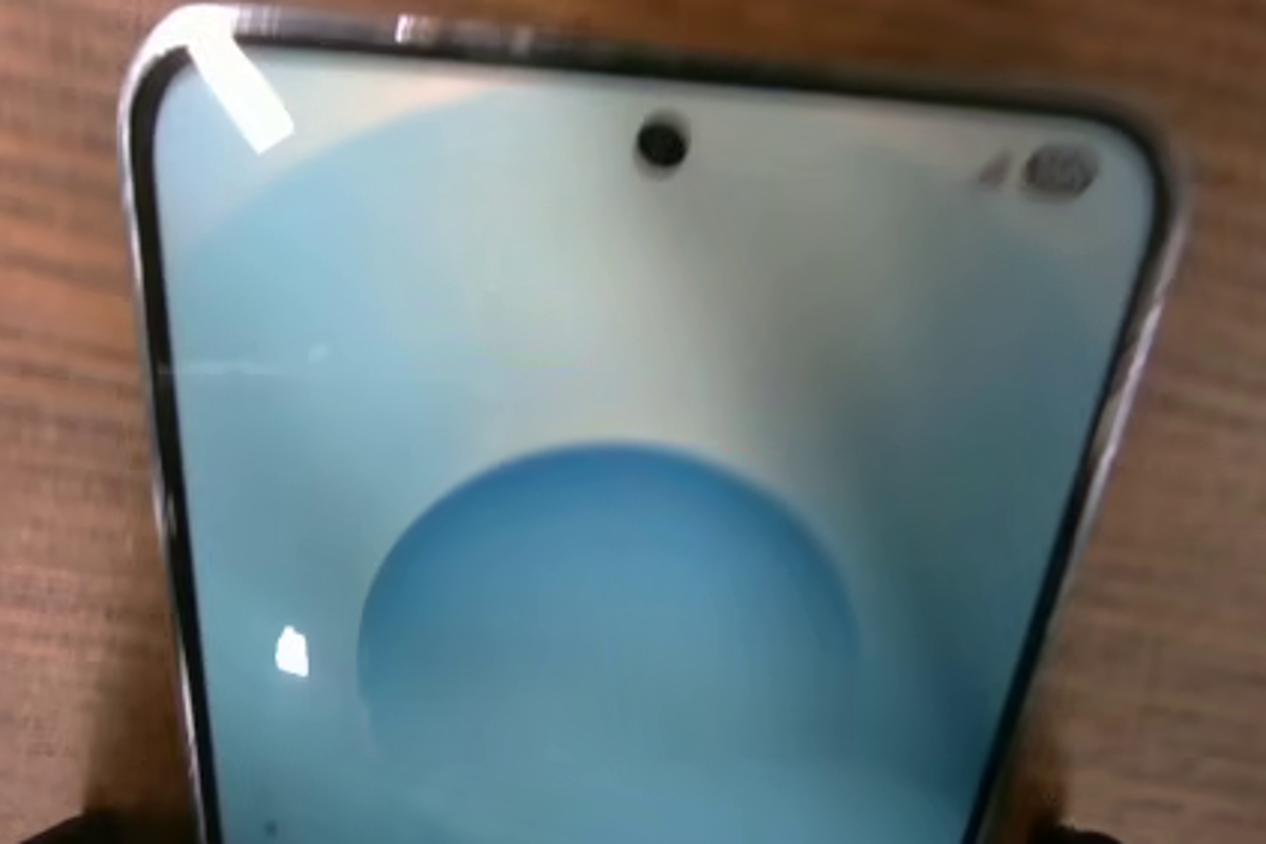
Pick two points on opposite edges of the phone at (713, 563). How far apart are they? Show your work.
True span ≈ 7.7 cm
Edges: (163, 531), (1059, 584)
Apparent span = √((1059 - 163)² + (584 - 531)²) = 898 px
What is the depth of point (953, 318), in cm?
7.5
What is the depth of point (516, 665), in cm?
8.6
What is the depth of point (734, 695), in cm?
8.8
